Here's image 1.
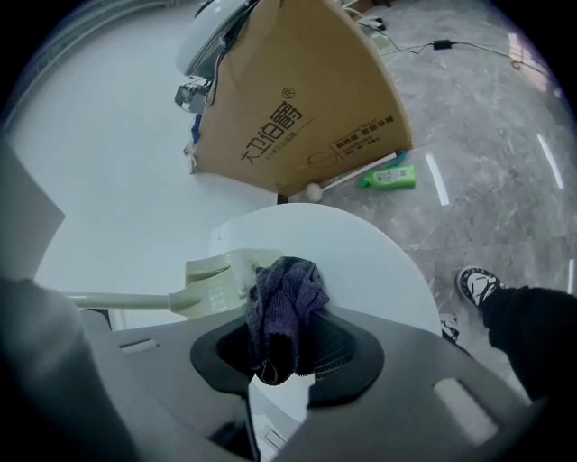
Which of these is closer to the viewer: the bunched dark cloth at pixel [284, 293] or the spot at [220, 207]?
the bunched dark cloth at pixel [284, 293]
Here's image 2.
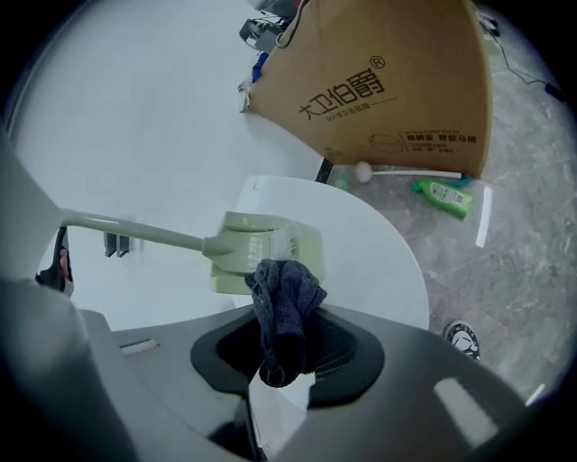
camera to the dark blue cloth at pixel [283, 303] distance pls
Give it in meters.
0.086 m
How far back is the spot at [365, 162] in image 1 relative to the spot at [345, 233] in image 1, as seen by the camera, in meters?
0.417 m
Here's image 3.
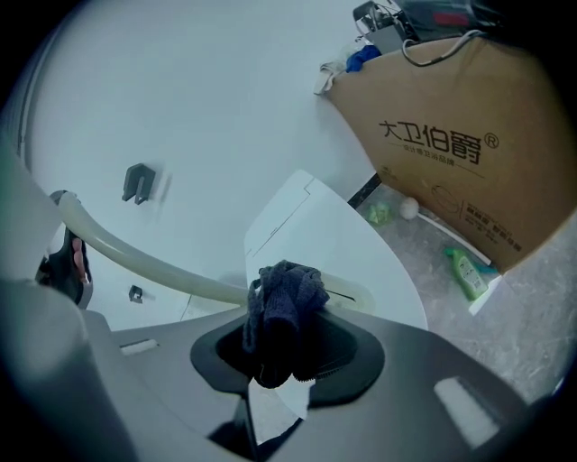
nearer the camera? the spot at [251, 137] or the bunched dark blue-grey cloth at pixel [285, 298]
the bunched dark blue-grey cloth at pixel [285, 298]
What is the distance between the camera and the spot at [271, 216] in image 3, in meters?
0.516 m
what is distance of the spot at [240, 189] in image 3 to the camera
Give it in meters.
0.620 m
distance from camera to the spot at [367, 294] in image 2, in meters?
0.111 m
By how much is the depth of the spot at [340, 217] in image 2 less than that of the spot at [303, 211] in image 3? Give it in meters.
0.233 m
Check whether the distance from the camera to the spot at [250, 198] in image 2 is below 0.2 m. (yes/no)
no
